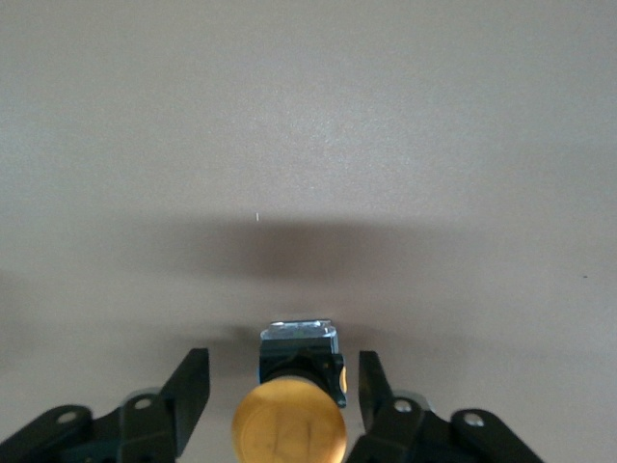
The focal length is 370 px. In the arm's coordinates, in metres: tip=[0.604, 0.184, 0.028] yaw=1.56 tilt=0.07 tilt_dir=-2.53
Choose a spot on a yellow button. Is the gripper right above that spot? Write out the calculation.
Yellow button: at (287, 422)
Where the gripper would land: (286, 368)
Gap right in the picture ≈ 0.005 m
Gap up in the picture ≈ 0.003 m
Picture right, in the arm's axes = (cos(yaw), sin(yaw)) = (cos(1.56), sin(1.56)) = (0.011, 1.000)
Picture up, in the arm's axes = (-sin(yaw), cos(yaw)) = (-1.000, 0.011)
Move = gap right × picture right + gap up × picture up = 0.005 × (0.011, 1.000) + 0.003 × (-1.000, 0.011) = (-0.003, 0.005) m
Goal = tip + move = (0.604, 0.184) + (-0.003, 0.005) = (0.601, 0.189) m
Length of the move = √((-0.003)² + 0.005²) = 0.006 m
Lined up (within 0.02 m)? 0.006 < 0.02, so yes
